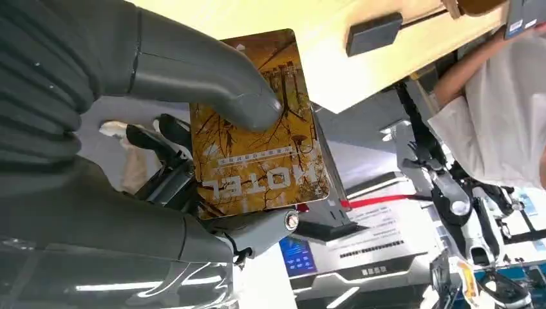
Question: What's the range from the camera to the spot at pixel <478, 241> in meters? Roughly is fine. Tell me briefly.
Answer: About 1.5 m.

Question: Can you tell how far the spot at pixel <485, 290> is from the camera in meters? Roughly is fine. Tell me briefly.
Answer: Close to 1.7 m.

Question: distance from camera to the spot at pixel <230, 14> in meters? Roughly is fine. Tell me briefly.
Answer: Roughly 0.3 m from the viewpoint.

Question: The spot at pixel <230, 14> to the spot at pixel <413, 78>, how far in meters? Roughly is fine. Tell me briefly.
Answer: Roughly 2.5 m.

